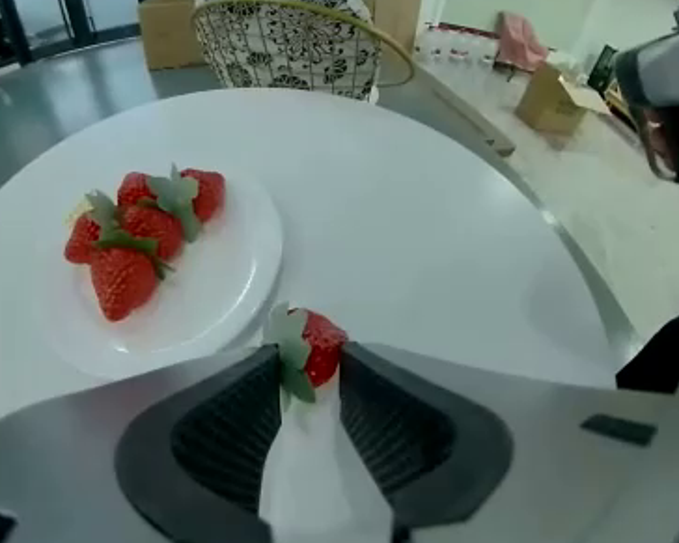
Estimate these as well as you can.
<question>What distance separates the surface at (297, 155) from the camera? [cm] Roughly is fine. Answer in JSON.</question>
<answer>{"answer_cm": 21}</answer>
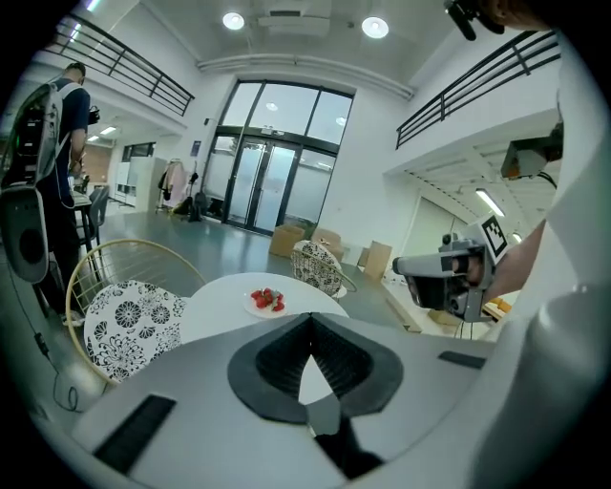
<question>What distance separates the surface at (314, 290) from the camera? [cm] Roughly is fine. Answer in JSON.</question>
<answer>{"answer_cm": 53}</answer>
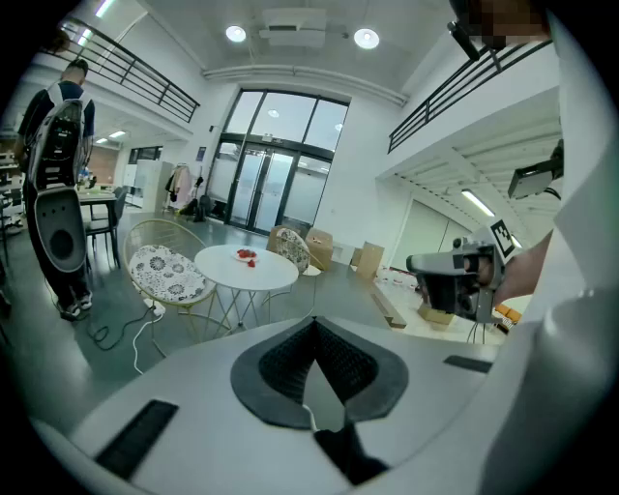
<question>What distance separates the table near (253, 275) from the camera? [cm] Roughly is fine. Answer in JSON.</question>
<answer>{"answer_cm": 58}</answer>
